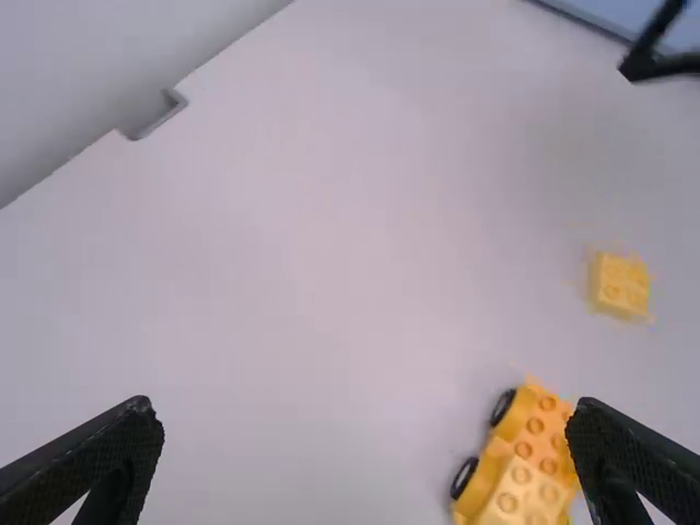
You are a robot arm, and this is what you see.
Q1. In the wrist-mounted camera's frame, is an up or a down shift needed to point at the car?
a) down
b) up
A1. a

Q2. With 90 millimetres more along my pointing direction, would I still be short of the loose block?
a) Yes
b) No
A2. a

Q3. Which way should the end effector shift to line up with the loose block, left or right?
a) right
b) left
A3. a

